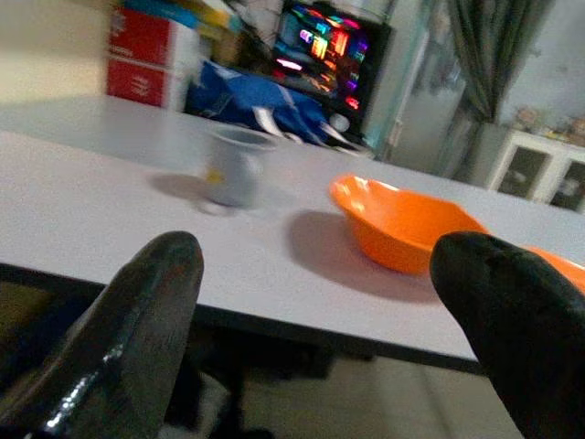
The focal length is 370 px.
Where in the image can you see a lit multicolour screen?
(325,41)

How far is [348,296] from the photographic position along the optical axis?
13.23 inches

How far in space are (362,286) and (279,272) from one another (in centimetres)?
8.3

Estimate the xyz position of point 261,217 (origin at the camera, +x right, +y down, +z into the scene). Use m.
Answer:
(-0.036, 0.004, 0.445)

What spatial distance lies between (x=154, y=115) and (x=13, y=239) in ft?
1.895

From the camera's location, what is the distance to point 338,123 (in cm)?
111.6

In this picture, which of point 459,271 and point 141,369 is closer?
point 141,369

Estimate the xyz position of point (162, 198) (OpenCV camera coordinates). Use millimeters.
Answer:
(-151, -17, 428)

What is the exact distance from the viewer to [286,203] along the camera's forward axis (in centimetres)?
50.2

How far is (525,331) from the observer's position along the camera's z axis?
68 mm

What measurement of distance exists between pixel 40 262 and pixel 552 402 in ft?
1.045

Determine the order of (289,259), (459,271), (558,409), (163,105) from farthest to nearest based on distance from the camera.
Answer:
(163,105), (289,259), (459,271), (558,409)

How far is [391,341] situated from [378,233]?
10.7 cm

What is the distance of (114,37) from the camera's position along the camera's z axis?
84.2cm

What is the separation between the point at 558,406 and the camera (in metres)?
0.062

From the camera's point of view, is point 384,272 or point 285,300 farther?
point 384,272

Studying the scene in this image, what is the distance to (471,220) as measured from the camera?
17.08 inches

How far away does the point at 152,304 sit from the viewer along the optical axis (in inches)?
2.62
